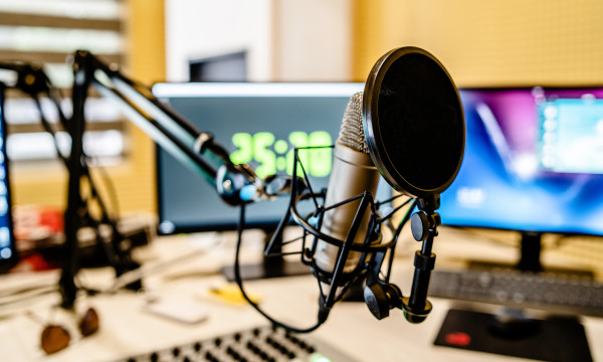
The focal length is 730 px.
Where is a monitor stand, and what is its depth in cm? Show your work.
Pixel: (267, 265)
Edges: (222, 270), (307, 265)
Span in pixels = √((307 - 222)² + (270 - 265)²) = 85 px
Physical span ≈ 18.1 cm
Depth = focal length · physical span / span in pixels = 730 · 18.1 / 85 = 155.4 cm
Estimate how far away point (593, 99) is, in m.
1.409
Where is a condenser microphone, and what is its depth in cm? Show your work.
Pixel: (347, 187)
Edges: (327, 282), (361, 93)
Span in pixels = √((361 - 327)² + (282 - 93)²) = 192 px
Physical span ≈ 21.3 cm
Depth = focal length · physical span / span in pixels = 730 · 21.3 / 192 = 81.0 cm
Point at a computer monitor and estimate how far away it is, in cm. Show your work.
Pixel: (249, 143)
Edges: (157, 193), (362, 84)
Span in pixels = √((362 - 157)² + (193 - 84)²) = 232 px
Physical span ≈ 48.4 cm
Depth = focal length · physical span / span in pixels = 730 · 48.4 / 232 = 152.3 cm
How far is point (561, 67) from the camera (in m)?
1.727
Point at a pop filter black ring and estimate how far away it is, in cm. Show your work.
Pixel: (415, 101)
Edges: (401, 48), (427, 195)
Span in pixels = √((427 - 401)² + (195 - 48)²) = 149 px
Physical span ≈ 15.5 cm
Depth = focal length · physical span / span in pixels = 730 · 15.5 / 149 = 75.9 cm
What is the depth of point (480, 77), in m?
1.939
